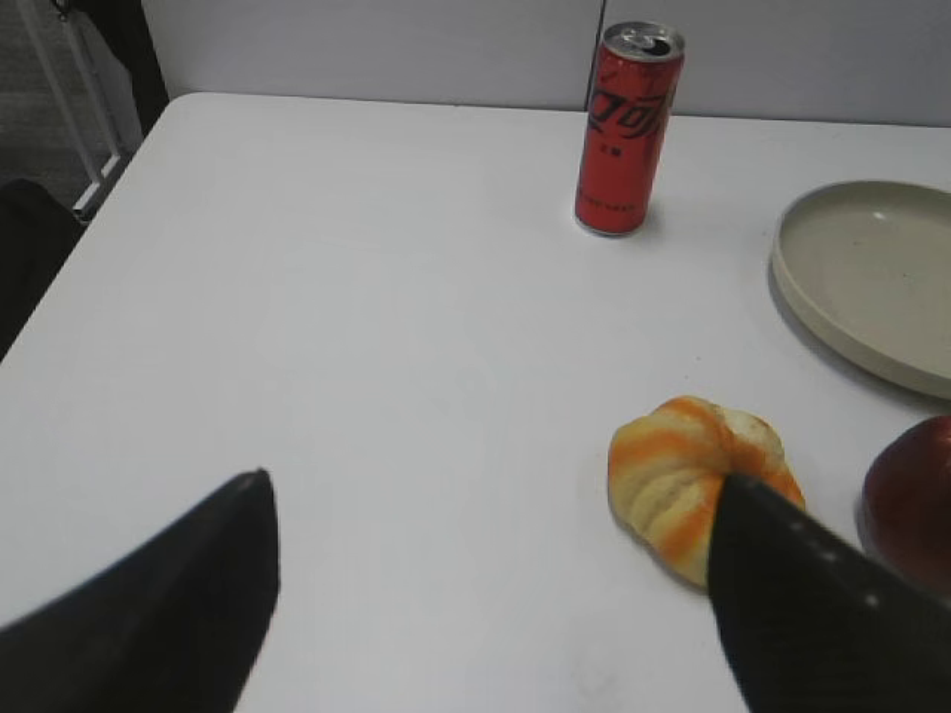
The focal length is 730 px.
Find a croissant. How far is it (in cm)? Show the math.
Location: (696, 483)
Opposite edges: (632, 534), (766, 423)
Size in pixels = √((766 − 632)² + (534 − 423)²) = 174 px
True size ≈ 8.0 cm
Distance = focal length × true size / size in pixels = 730 × 8.0 / 174 = 33.6 cm
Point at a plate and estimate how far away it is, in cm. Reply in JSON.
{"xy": [875, 281], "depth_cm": 49.7}
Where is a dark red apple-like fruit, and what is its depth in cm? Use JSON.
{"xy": [916, 504], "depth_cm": 31.2}
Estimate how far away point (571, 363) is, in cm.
43.6
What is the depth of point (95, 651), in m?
0.07
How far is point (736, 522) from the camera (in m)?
0.11
